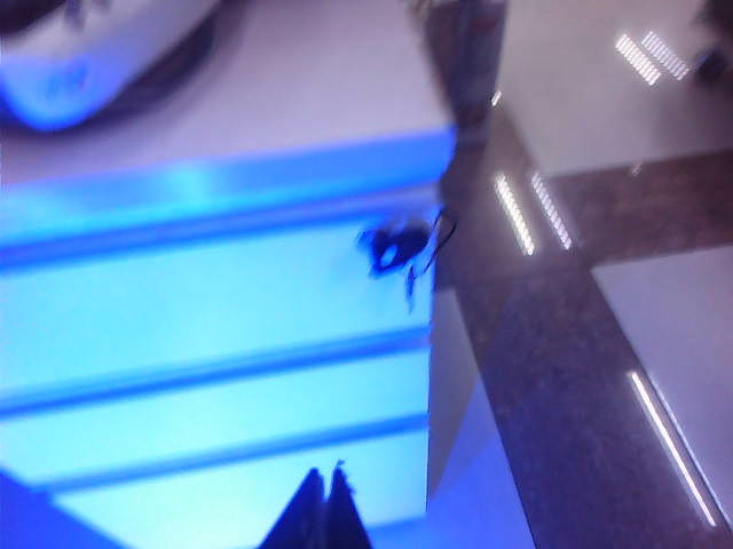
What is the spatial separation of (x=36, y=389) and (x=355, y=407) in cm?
27.5

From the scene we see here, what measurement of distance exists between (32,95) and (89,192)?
5.2cm

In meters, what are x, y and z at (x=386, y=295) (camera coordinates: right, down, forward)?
(0.010, 0.017, 0.387)

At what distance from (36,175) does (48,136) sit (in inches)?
1.29

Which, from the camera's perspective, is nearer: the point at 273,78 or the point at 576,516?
the point at 273,78

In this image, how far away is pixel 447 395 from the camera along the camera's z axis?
3.321 ft

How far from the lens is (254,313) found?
383mm

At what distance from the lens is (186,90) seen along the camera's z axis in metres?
0.315

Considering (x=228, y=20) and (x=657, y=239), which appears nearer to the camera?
(x=228, y=20)

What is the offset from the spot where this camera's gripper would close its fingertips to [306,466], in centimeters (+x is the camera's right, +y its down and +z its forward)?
(-7.1, 19.3, 52.6)

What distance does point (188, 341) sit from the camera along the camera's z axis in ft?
1.302

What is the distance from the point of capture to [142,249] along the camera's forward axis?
12.47 inches

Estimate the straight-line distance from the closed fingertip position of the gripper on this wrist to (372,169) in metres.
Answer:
0.219

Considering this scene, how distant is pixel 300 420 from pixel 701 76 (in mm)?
1723

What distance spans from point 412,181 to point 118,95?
0.170 m

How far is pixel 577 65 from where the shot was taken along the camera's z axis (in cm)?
170.2

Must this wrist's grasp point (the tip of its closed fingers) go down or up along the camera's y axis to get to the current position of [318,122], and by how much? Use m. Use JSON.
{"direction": "up", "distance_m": 0.120}

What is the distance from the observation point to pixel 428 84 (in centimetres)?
30.5

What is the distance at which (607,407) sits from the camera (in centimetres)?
97.6

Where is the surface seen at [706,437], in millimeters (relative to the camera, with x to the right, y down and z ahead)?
(595, 294, 933)

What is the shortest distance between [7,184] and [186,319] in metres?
0.143

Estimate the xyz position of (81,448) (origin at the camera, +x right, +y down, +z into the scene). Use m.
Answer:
(-0.280, 0.169, 0.502)

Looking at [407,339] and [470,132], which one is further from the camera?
[470,132]

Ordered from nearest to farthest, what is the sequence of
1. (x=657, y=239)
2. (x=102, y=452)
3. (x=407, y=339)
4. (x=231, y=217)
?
1. (x=231, y=217)
2. (x=407, y=339)
3. (x=102, y=452)
4. (x=657, y=239)

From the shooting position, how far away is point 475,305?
1.139 meters

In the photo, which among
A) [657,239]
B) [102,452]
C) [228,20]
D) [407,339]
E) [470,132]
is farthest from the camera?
[470,132]

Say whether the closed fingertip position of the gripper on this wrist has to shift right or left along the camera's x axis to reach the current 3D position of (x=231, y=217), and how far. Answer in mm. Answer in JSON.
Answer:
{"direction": "left", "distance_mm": 75}
